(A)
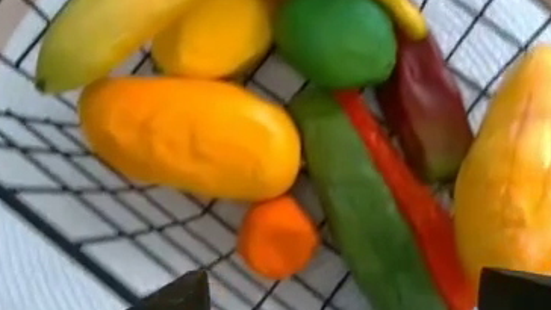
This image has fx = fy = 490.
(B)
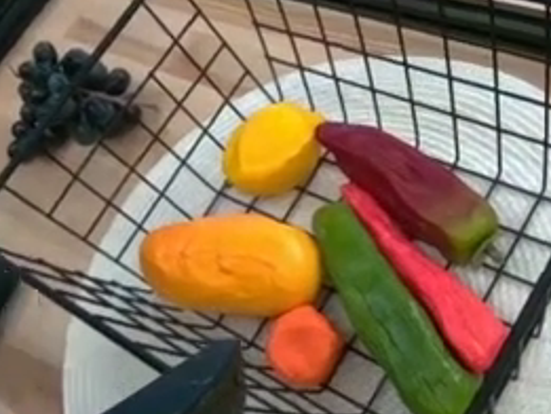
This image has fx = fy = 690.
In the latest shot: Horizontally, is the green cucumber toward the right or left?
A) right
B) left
A
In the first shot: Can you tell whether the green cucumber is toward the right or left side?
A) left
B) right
B
